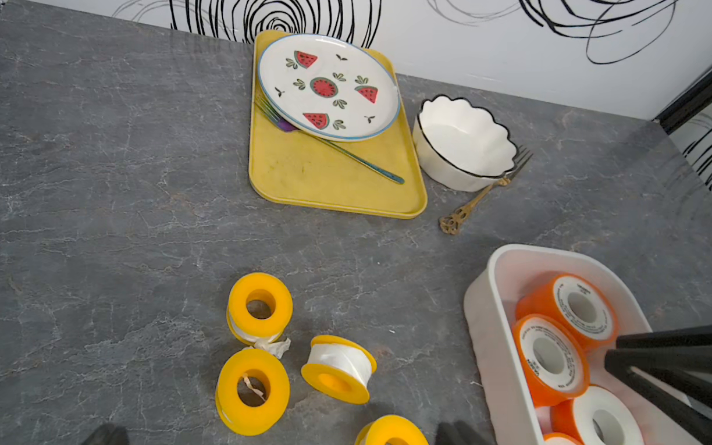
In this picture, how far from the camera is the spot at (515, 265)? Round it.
18 inches.
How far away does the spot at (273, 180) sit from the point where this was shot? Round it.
18 inches.
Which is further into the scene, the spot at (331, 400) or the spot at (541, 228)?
The spot at (541, 228).
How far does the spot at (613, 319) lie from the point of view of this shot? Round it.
17 inches.
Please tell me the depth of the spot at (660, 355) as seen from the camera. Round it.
12 inches.
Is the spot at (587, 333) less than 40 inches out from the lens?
Yes.
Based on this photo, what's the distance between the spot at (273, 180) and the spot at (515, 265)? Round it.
11 inches.
